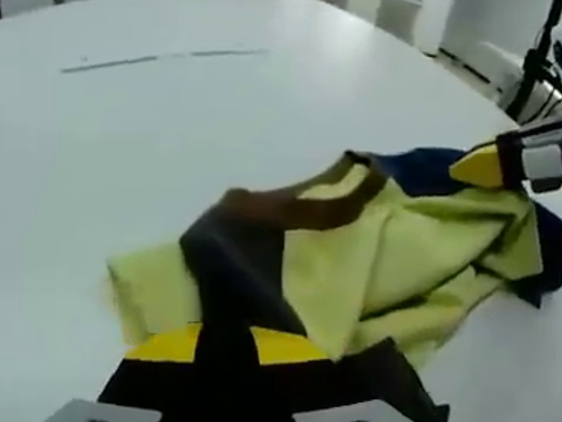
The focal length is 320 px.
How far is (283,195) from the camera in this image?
0.661 feet

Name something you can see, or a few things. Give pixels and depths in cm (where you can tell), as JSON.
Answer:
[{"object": "tripod leg", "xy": [535, 50]}, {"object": "thin pale strip", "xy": [116, 65], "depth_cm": 33.7}, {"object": "crumpled yellow garment", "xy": [377, 277], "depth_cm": 16.6}, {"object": "brown collar", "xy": [302, 206], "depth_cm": 18.9}, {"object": "dark sleeve", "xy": [235, 292], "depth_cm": 13.3}]

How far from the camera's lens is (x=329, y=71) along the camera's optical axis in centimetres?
41.9

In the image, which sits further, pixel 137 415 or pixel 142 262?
pixel 142 262

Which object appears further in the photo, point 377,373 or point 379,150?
point 379,150

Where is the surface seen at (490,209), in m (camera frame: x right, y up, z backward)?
(0.150, -0.001, -0.190)

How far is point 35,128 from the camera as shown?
228 mm

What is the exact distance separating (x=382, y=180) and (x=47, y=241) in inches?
9.54

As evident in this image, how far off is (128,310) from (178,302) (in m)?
0.03

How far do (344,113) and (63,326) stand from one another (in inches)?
12.66

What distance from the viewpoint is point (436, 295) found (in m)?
0.17

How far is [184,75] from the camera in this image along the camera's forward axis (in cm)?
33.4

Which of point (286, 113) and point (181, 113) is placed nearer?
point (181, 113)

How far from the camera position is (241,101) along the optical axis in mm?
312

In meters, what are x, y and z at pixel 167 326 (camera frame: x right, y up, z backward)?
(-0.050, -0.054, -0.132)

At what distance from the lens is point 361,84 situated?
0.41 metres

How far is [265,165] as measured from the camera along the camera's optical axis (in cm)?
24.9
